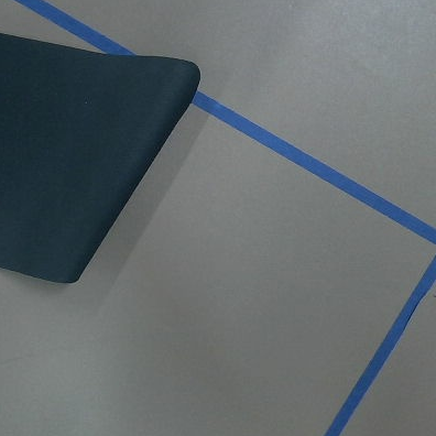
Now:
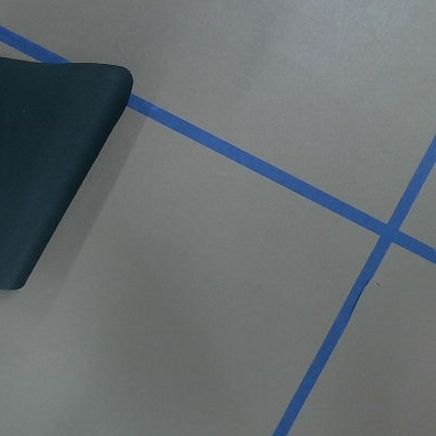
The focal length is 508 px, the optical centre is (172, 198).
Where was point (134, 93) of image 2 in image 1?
[200, 89]
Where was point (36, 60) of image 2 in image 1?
[102, 51]
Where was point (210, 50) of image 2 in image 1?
[279, 49]
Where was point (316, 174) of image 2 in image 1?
[379, 181]
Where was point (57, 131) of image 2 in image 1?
[120, 124]
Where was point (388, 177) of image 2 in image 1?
out of view
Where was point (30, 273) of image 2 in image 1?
[84, 267]
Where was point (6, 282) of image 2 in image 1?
[59, 275]
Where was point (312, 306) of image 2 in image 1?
[366, 315]
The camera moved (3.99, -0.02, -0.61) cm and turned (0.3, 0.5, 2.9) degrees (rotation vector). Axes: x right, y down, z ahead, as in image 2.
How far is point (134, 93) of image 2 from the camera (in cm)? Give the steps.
Match in image 1: (200, 89)
Lens distortion: small
Corrected for the turn = (200, 89) rotated by (-0.3, -0.5, -2.9) degrees = (190, 91)
Parallax in x = 190 - 134 = 56 px
Pixels from centre = 190 - 172 = 18 px
Depth = (focal length * move right - pixels from centre * move ahead) / parallax = (508 * 3.99 - 18 * (-0.61)) / 56 = (2026.92 - (-10.98)) / 56 = 2037.9 / 56 = 36.4 cm
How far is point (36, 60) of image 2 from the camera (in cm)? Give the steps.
Match in image 1: (102, 51)
Lens distortion: small
Corrected for the turn = (102, 51) rotated by (-0.3, -0.5, -2.9) degrees = (90, 58)
Parallax in x = 90 - 36 = 54 px
Pixels from centre = 90 - 172 = -82 px
Depth = (focal length * move right - pixels from centre * move ahead) / parallax = (508 * 3.99 - (-82) * (-0.61)) / 54 = (2026.92 - 50.02) / 54 = 1976.9 / 54 = 36.6 cm
